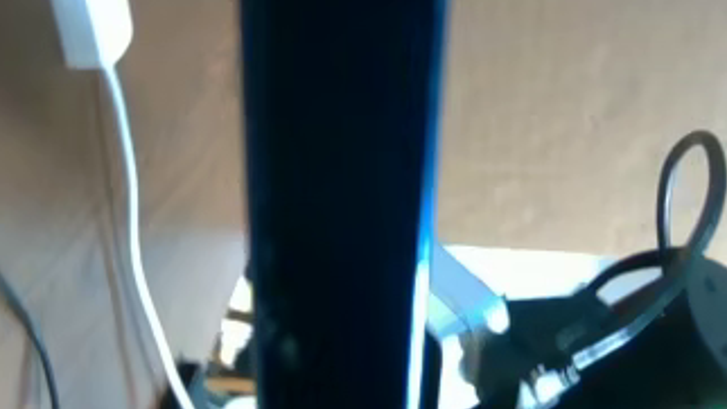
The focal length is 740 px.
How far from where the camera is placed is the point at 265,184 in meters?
0.050

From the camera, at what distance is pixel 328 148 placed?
4.9 centimetres

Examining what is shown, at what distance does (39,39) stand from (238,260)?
50.9cm

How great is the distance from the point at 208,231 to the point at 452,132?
0.340 meters

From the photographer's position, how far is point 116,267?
1.783ft

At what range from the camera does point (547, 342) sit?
0.199 metres

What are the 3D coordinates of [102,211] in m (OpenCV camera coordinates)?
(-0.188, 0.005, 0.519)

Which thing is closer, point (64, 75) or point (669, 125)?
point (64, 75)

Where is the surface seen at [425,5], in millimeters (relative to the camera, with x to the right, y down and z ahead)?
(4, -12, 46)

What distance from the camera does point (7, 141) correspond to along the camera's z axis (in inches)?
15.62

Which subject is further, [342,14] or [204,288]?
[204,288]

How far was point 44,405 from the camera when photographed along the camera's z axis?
442mm

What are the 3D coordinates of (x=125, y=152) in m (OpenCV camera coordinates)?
(-0.180, -0.039, 0.548)

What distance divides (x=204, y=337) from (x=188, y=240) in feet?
0.404

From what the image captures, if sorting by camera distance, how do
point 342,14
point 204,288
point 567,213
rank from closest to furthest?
point 342,14 → point 204,288 → point 567,213

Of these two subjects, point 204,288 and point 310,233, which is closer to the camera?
point 310,233

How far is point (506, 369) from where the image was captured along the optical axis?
0.195 m

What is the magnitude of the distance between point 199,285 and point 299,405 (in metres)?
0.717

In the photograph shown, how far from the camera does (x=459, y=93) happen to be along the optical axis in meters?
0.906

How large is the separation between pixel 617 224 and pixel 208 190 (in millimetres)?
525

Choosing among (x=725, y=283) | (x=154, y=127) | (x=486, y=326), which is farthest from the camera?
(x=154, y=127)

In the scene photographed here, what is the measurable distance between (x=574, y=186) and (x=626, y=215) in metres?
0.079

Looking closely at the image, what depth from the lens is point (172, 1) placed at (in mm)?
647
